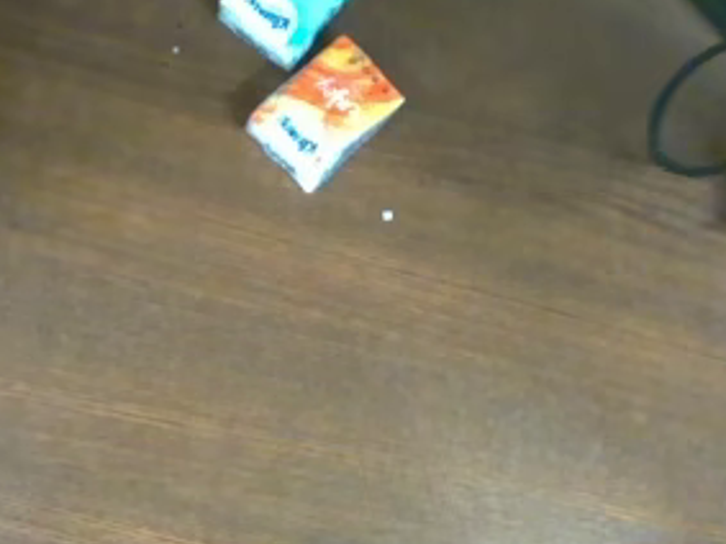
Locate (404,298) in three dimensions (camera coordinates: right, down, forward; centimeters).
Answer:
(2.3, 1.5, 46.5)

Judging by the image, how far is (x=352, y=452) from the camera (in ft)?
1.45

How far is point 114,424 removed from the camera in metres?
0.42

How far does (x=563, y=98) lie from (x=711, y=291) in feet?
0.49

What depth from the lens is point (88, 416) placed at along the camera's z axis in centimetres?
42.0

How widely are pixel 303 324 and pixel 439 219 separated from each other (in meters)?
0.10

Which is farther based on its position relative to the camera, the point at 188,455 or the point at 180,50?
the point at 180,50

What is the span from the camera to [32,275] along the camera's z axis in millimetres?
427

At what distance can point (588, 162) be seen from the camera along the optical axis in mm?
506

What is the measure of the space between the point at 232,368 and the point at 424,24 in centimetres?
23.6

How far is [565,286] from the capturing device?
48.7 centimetres

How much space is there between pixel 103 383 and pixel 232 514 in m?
0.09

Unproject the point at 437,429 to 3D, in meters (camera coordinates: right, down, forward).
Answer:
(0.040, 0.085, 0.455)

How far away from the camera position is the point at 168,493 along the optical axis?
0.42 metres

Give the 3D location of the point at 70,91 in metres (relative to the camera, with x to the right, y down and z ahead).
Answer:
(-0.159, -0.099, 0.450)

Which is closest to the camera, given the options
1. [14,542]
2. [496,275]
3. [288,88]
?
[14,542]

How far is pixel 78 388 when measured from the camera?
421 mm

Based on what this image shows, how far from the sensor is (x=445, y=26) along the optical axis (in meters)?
0.51

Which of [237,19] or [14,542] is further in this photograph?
[237,19]

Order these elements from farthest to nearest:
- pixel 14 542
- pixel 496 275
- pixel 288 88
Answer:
1. pixel 496 275
2. pixel 288 88
3. pixel 14 542

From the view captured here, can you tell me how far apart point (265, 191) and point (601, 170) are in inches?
8.09

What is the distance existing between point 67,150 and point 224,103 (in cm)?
8.8

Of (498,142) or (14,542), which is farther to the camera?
(498,142)
